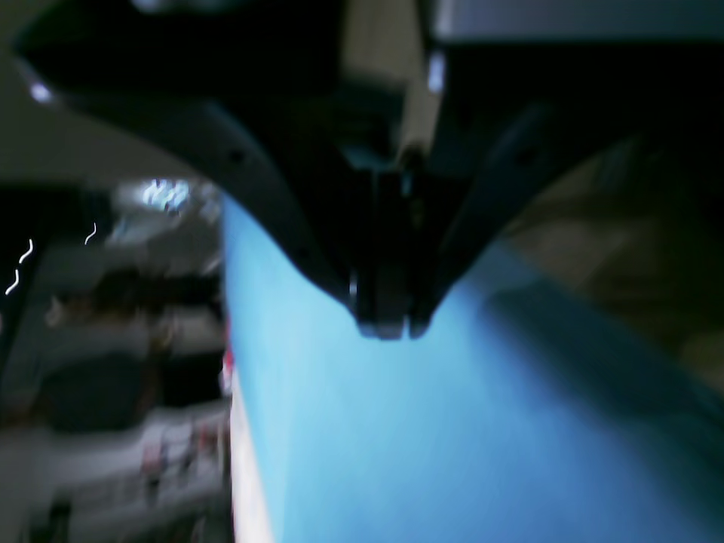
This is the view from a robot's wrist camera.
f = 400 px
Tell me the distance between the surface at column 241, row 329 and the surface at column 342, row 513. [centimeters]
Roughly 52.1 cm

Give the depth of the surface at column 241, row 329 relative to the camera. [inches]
Roughly 30.3 in

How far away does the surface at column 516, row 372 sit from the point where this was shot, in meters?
Roughly 0.128 m

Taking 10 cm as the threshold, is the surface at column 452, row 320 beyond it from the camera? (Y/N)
Y

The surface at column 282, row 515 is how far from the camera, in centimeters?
Roughly 53.8 cm

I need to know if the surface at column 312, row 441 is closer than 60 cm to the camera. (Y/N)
Y

